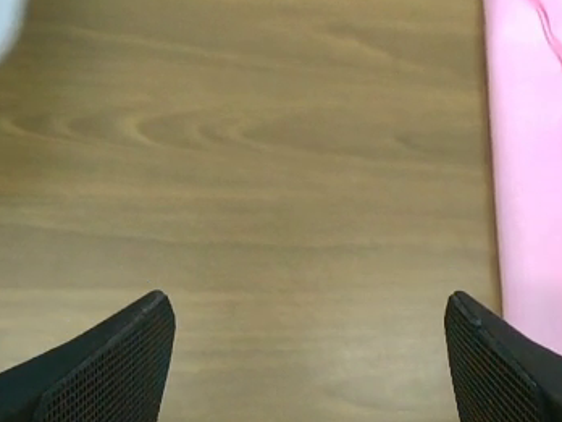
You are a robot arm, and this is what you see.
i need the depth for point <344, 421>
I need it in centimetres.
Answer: 32.3cm.
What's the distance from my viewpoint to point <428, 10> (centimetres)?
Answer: 42.1cm.
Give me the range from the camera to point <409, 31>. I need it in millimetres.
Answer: 413mm.
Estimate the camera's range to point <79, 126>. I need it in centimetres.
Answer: 34.8cm.
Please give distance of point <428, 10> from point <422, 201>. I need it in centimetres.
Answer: 13.9cm.
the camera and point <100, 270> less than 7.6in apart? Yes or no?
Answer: No.
